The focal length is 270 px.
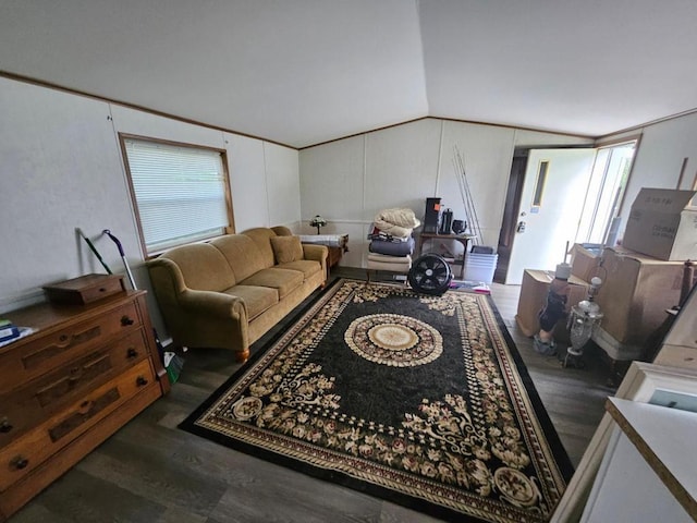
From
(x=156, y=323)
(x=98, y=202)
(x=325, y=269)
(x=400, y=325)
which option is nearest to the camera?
(x=98, y=202)

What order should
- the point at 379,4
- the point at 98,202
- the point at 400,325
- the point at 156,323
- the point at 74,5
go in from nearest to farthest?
the point at 74,5 → the point at 379,4 → the point at 98,202 → the point at 156,323 → the point at 400,325

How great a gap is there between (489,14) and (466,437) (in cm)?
240

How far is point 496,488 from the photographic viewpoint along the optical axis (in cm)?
133

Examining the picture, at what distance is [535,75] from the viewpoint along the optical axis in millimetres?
2148

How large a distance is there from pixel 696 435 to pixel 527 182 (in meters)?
3.84

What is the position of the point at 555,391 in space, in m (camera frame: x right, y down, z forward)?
(1.49, 0.94, 1.95)

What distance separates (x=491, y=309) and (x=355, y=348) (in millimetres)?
1813

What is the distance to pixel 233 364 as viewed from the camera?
2.23 metres

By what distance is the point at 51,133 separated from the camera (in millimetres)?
1668

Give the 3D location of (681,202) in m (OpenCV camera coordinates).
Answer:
(2.17, -0.39, 1.77)

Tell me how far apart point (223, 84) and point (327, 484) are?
2.72 meters

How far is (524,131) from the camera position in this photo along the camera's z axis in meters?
3.81

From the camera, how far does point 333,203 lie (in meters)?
4.68

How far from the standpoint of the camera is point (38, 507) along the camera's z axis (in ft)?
4.13

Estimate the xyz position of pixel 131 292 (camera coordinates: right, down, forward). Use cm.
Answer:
(-141, 20, 176)

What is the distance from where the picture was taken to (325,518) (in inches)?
47.6

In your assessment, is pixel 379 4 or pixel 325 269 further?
pixel 325 269

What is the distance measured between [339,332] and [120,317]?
1.69 m

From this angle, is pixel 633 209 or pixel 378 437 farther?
pixel 633 209

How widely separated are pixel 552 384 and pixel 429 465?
1.26m

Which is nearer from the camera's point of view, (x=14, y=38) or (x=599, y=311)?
(x=14, y=38)

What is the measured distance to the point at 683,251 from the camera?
1.81 meters
